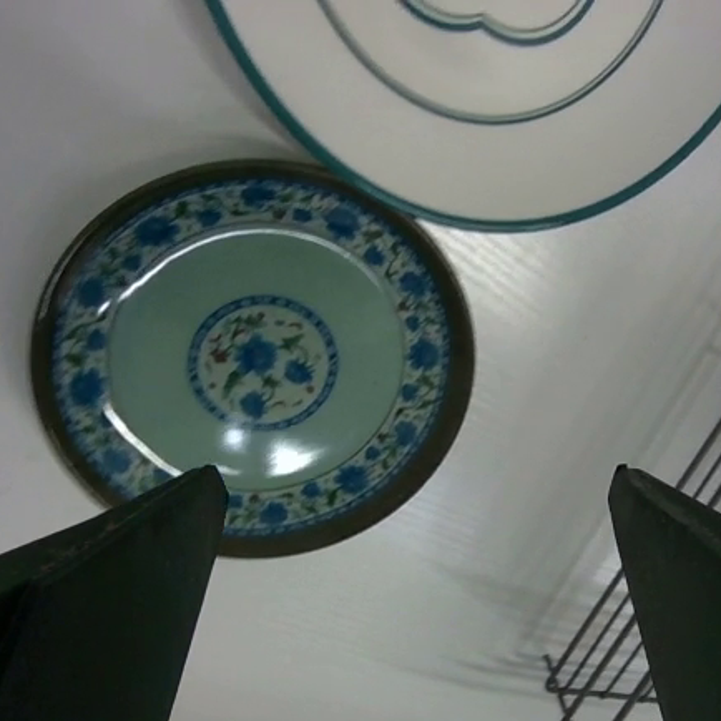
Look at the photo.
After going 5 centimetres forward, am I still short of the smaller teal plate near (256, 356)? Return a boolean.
True
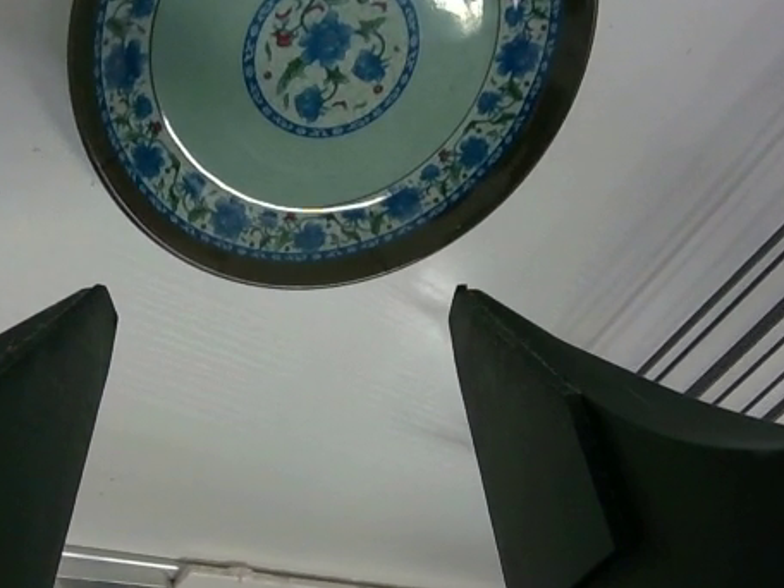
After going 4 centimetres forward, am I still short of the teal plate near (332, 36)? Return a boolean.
True
